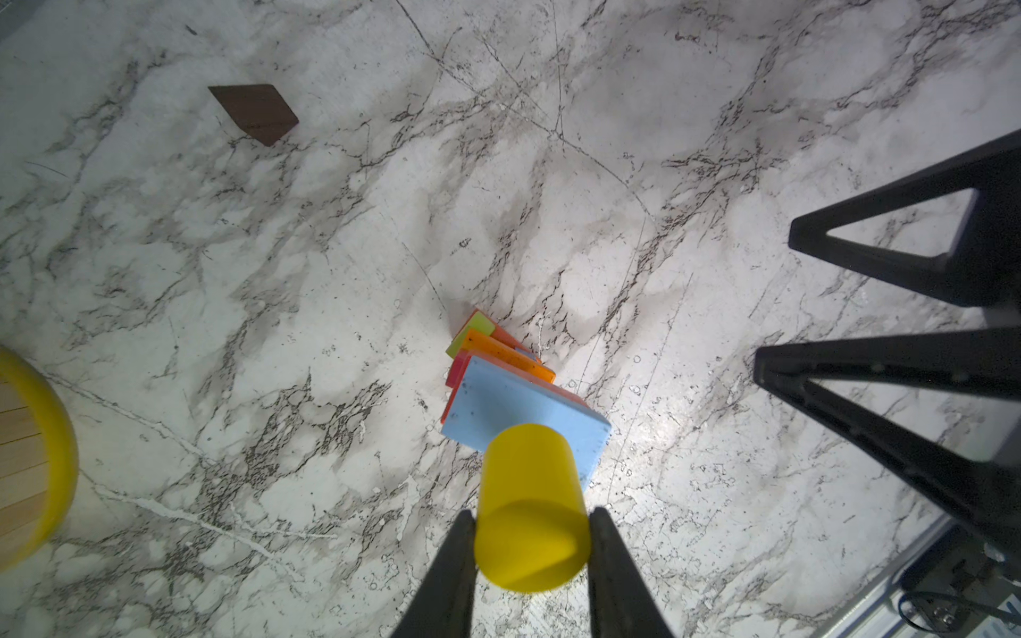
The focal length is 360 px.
The camera sees the light blue block at (498, 402) at a depth of 13.3 centimeters.
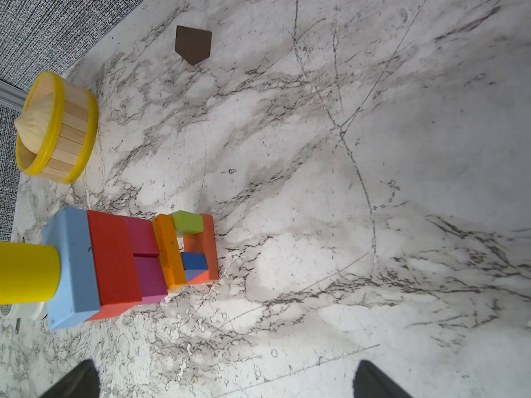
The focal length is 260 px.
The camera sees the yellow cylinder at (16, 270) at a depth of 13.2 centimeters.
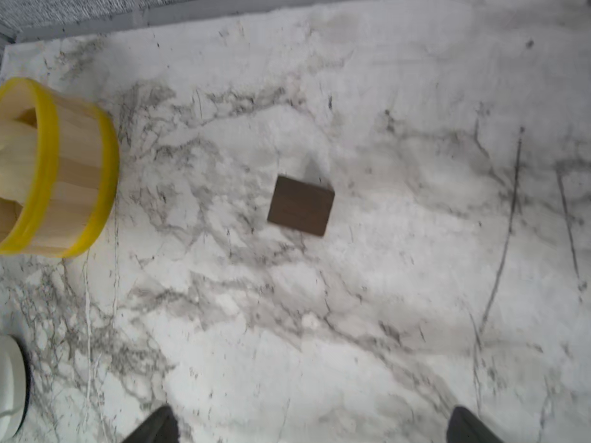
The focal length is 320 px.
The camera sees the yellow cylinder at a depth of 29.8 centimeters.
